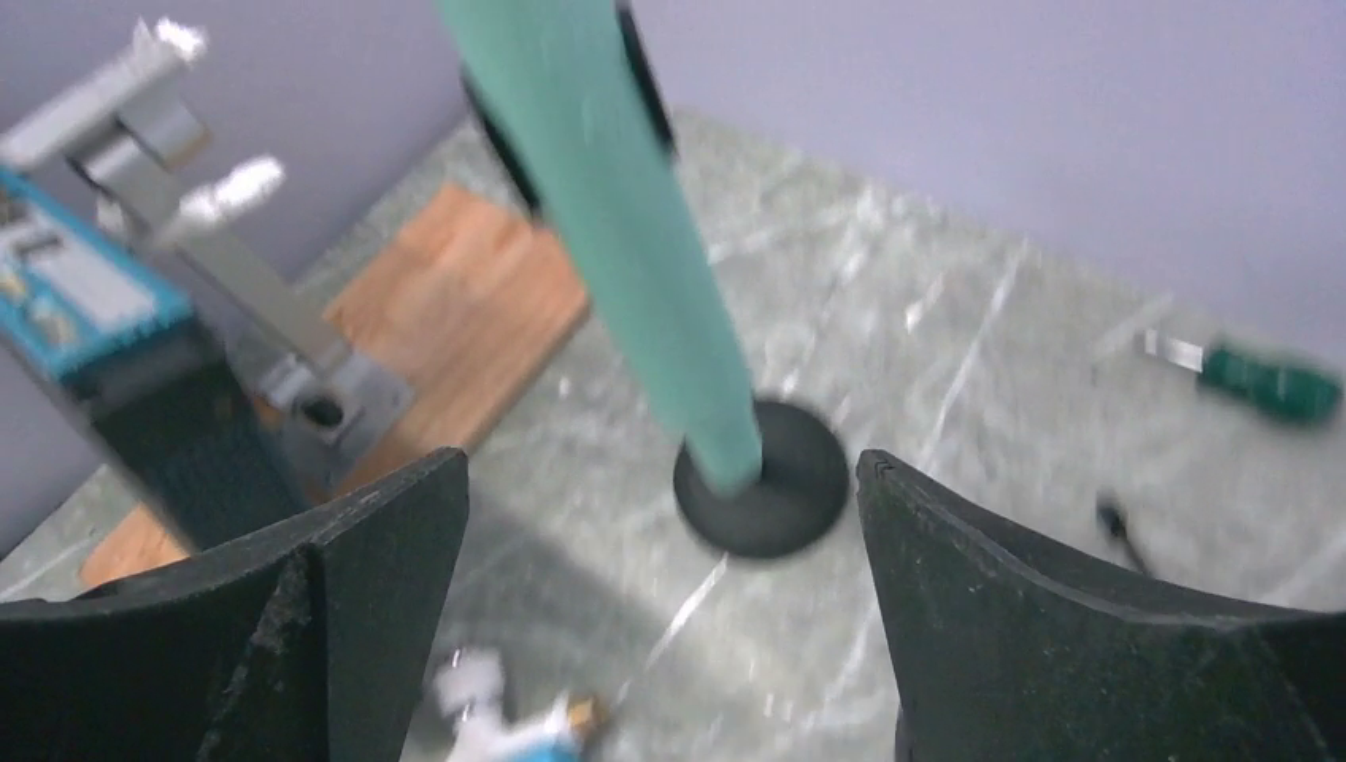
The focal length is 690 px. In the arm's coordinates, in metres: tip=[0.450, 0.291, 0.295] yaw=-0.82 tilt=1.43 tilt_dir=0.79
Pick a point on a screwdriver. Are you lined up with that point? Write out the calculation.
Screwdriver: at (1292, 389)
Spot straight below the gripper: (808, 668)
Gap right in the picture ≈ 0.265 m
Gap up in the picture ≈ 0.121 m
Picture right, in the arm's axes = (cos(yaw), sin(yaw)) = (cos(-0.82), sin(-0.82)) = (0.682, -0.731)
Picture up, in the arm's axes = (-sin(yaw), cos(yaw)) = (0.731, 0.682)
Move = gap right × picture right + gap up × picture up = 0.265 × (0.682, -0.731) + 0.121 × (0.731, 0.682) = (0.269, -0.111) m
New position = tip + move = (0.450, 0.291) + (0.269, -0.111) = (0.719, 0.180) m
Length of the move = √(0.269² + (-0.111)²) = 0.291 m
Lined up (within 0.02 m)? 0.291 ≥ 0.02, so no
